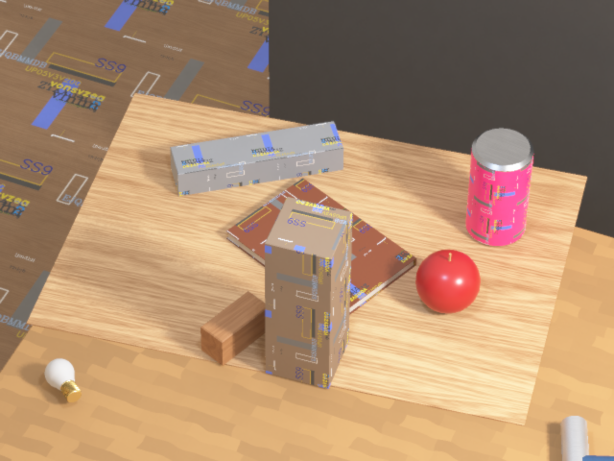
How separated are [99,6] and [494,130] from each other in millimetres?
1401

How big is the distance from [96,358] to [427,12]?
675 millimetres

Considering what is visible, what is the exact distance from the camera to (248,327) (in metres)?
2.35

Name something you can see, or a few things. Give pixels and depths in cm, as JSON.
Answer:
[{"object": "bulb", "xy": [62, 378], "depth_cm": 230.7}, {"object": "can", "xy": [499, 186], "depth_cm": 240.4}]

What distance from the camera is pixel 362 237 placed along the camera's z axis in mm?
2465

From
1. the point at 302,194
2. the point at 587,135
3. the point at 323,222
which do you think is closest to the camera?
the point at 323,222

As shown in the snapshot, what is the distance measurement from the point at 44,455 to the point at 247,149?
0.45m

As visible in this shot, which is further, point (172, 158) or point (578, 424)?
point (172, 158)

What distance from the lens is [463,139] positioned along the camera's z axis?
113.48 inches

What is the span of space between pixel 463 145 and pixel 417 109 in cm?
7.6

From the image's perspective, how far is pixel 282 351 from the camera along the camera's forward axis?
7.582 ft

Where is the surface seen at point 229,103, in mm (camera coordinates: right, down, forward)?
(-120, -198, 3531)

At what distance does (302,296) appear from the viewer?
7.354 ft

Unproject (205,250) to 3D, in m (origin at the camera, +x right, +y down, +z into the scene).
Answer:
(-0.110, 0.021, 2.467)

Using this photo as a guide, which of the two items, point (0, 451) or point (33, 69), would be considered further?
point (33, 69)

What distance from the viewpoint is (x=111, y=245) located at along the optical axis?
2.47m

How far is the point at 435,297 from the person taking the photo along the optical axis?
2367 millimetres

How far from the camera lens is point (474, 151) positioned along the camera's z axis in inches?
94.69
